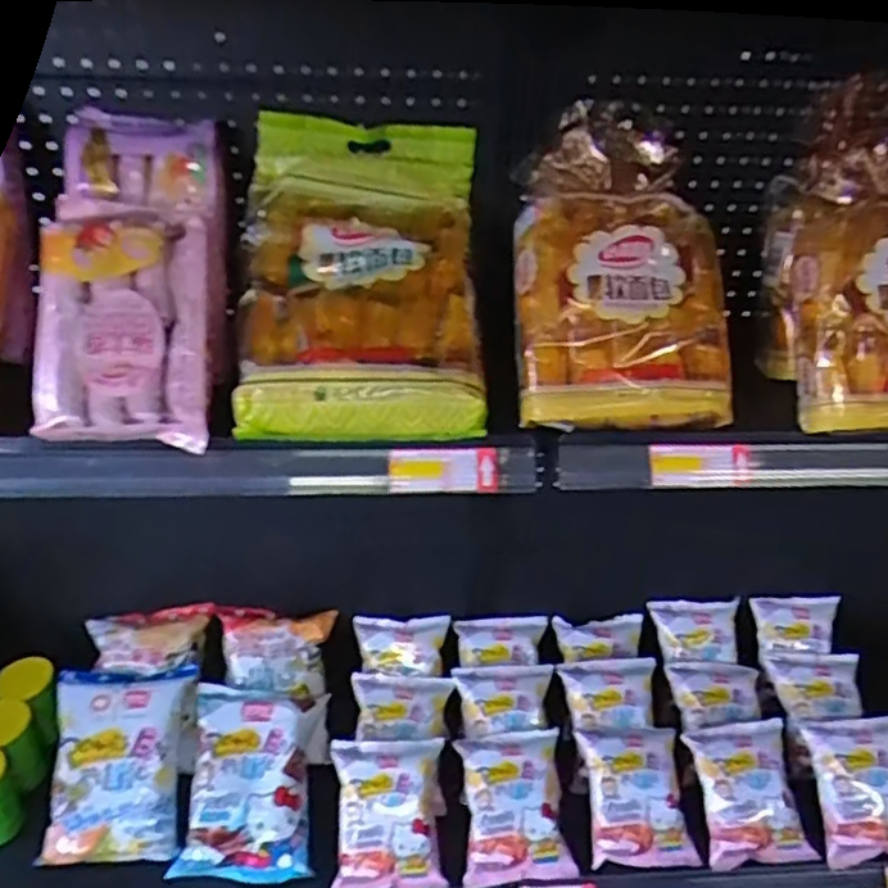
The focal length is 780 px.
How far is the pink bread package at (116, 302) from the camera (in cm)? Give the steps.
Edge pixels: (140, 116), (118, 440)
Actual size ~ 28.6 cm
Size in pixels = sqrt((140 - 118)**2 + (440 - 116)**2) = 325 px
Depth = focal length * actual size / size in pixels = 780 * 28.6 / 325 = 68.6 cm
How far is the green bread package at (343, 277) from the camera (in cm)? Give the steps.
Edge pixels: (359, 124), (359, 442)
Actual size ~ 29.5 cm
Size in pixels = 442 - 124 = 318 px
Depth = focal length * actual size / size in pixels = 780 * 29.5 / 318 = 72.4 cm
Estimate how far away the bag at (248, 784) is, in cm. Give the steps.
Edge pixels: (242, 690), (242, 883)
Actual size ~ 24.1 cm
Size in pixels = 883 - 690 = 193 px
Depth = focal length * actual size / size in pixels = 780 * 24.1 / 193 = 97.4 cm
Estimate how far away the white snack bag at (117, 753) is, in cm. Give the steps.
Edge pixels: (126, 675), (103, 863)
Actual size ~ 23.6 cm
Size in pixels = sqrt((126 - 103)**2 + (863 - 675)**2) = 189 px
Depth = focal length * actual size / size in pixels = 780 * 23.6 / 189 = 97.4 cm
